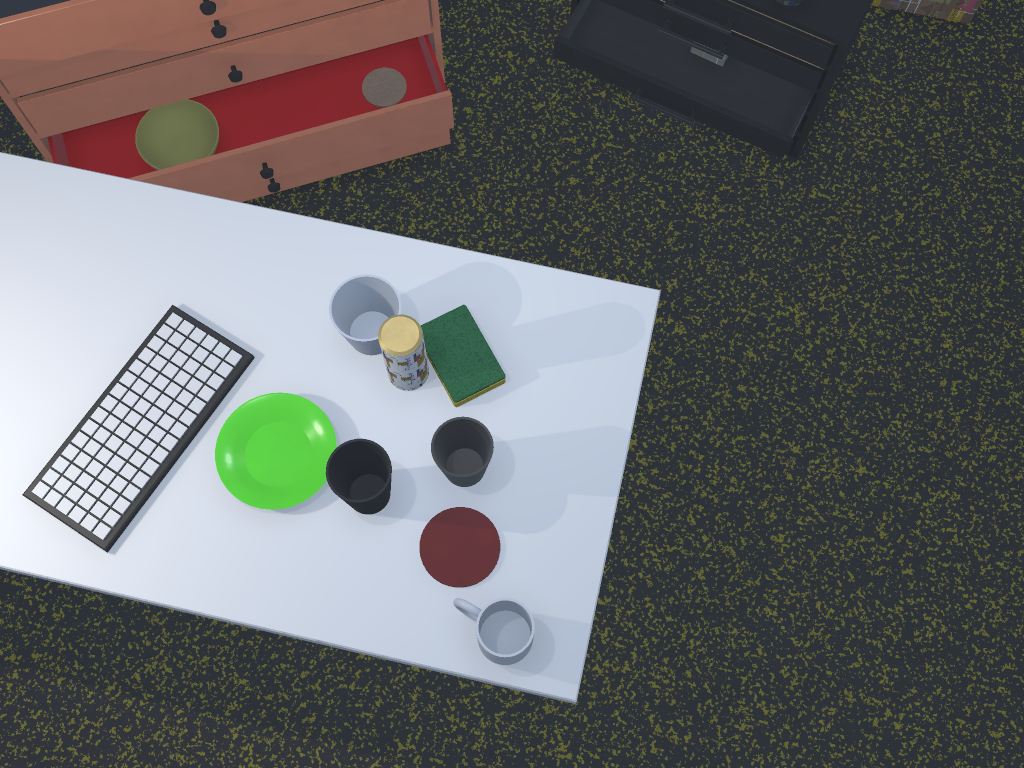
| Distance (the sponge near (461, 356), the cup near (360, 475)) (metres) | 0.20 |
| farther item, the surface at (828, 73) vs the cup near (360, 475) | surface at (828, 73) |
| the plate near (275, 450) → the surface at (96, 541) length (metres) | 0.24 |
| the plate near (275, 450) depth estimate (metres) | 1.53 |
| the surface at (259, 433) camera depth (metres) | 1.54 |
